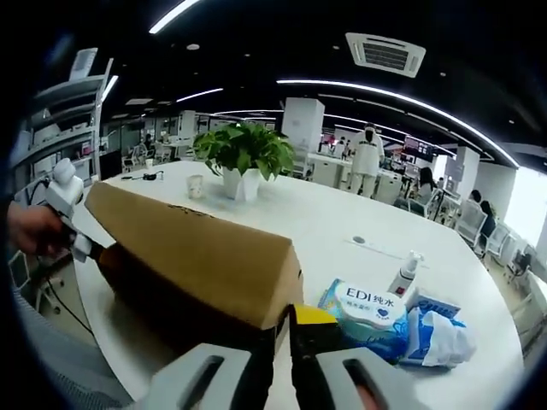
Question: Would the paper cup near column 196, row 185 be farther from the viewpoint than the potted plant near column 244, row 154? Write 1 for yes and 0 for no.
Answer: 1

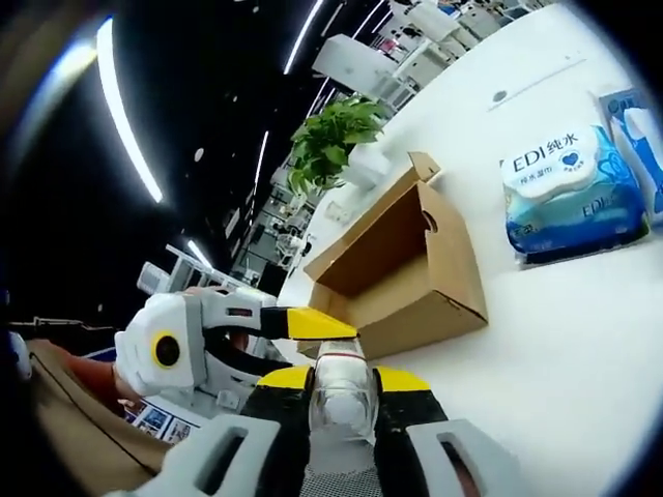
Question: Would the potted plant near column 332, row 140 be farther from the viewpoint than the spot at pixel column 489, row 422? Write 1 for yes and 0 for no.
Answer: 1

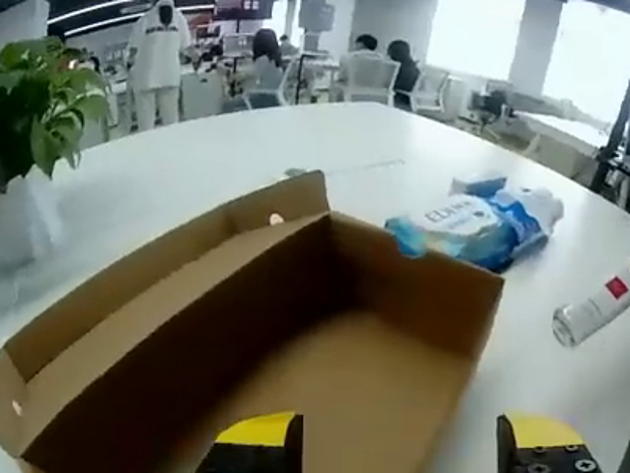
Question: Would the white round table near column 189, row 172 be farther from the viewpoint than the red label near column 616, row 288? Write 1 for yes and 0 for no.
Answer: 1

